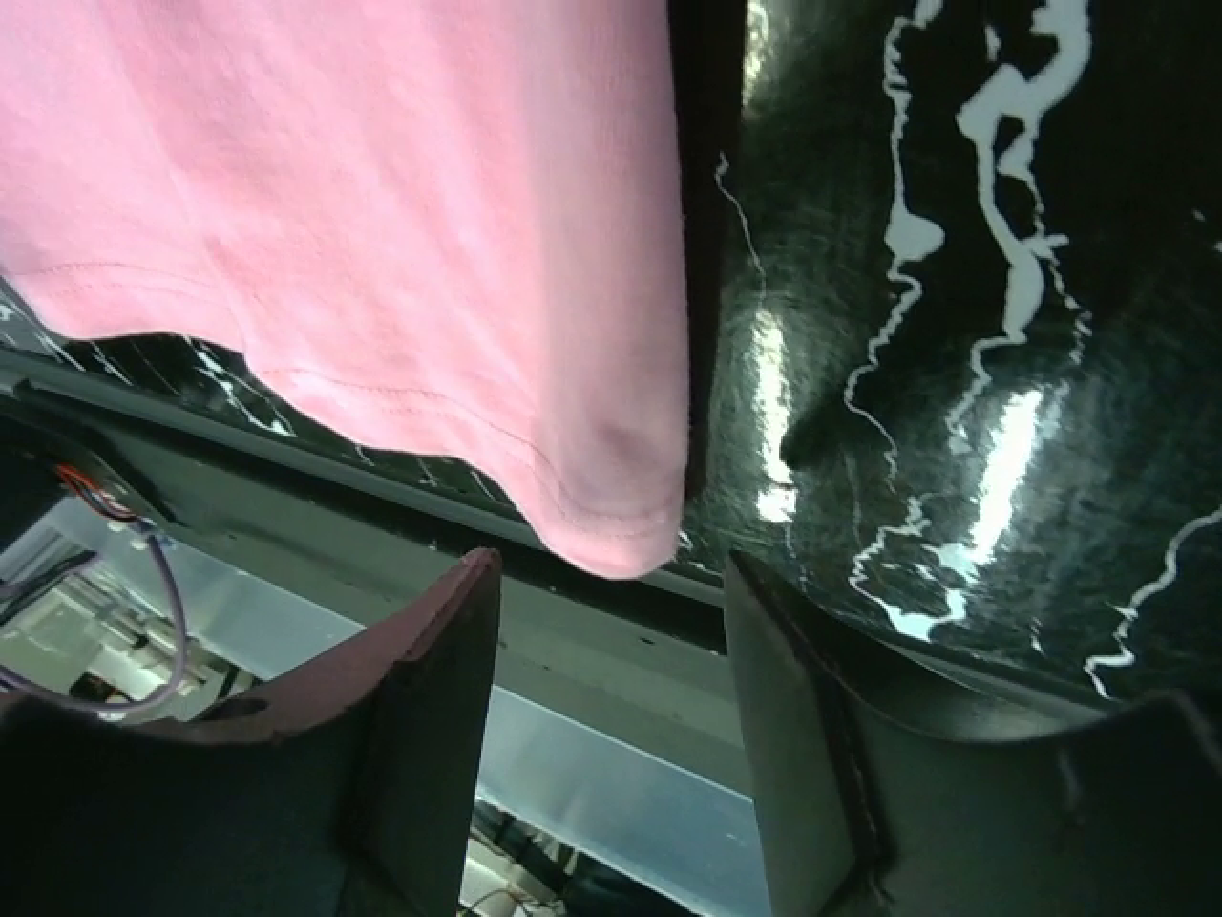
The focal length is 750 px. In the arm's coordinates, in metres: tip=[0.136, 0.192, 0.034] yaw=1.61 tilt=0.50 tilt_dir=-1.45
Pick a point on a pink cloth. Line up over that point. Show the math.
Pink cloth: pixel (409, 201)
Going straight down, the gripper lands at: (626, 537)
Offset right in the image ≈ -0.048 m
Offset up in the image ≈ 0.057 m
Image right, in the arm's axes = (cos(yaw), sin(yaw)) = (cos(1.61), sin(1.61)) = (-0.039, 0.999)
Image up, in the arm's axes = (-sin(yaw), cos(yaw)) = (-0.999, -0.039)
Move = offset right × image right + offset up × image up = -0.048 × (-0.039, 0.999) + 0.057 × (-0.999, -0.039) = (-0.055, -0.050) m
New position = tip + move = (0.136, 0.192) + (-0.055, -0.050) = (0.081, 0.142) m
Length of the move = √((-0.055)² + (-0.050)²) = 0.074 m
Lined up before moving (within 0.02 m)? 0.074 ≥ 0.02, so no
